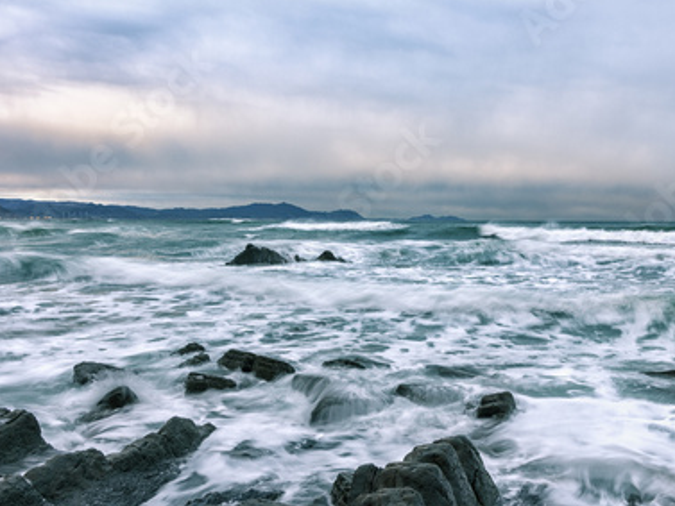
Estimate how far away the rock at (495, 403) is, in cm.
467.6
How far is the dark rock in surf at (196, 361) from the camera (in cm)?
630.5
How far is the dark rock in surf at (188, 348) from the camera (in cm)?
673.8
